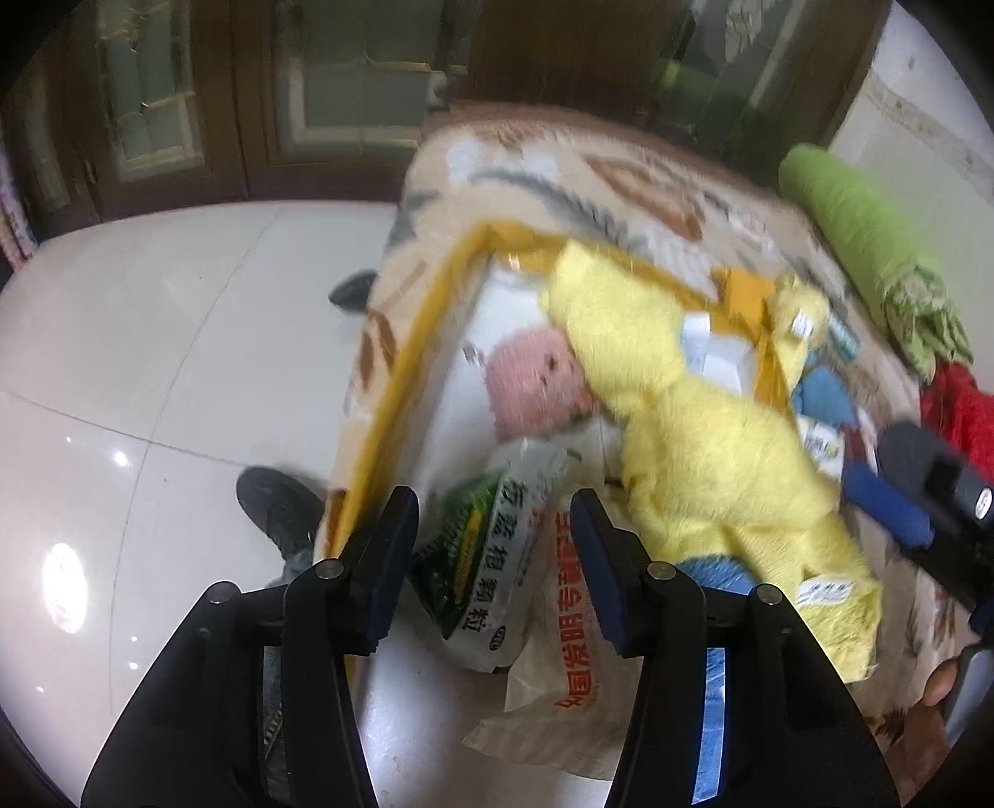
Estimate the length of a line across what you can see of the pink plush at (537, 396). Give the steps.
Physical span ≈ 4.4 cm
Endpoints: (507, 337), (555, 432)
Span in pixels = √((555 − 507)² + (432 − 337)²) = 106 px
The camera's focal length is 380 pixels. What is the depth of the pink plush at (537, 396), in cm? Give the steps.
Distance = focal length × physical span ÷ span in pixels = 380 × 4.4 ÷ 106 = 15.8 cm
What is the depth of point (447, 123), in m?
0.397
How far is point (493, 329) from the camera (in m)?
0.193
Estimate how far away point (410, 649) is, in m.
0.119
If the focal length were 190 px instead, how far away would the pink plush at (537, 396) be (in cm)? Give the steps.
Distance = focal length × physical span ÷ span in pixels = 190 × 4.4 ÷ 106 = 7.9 cm
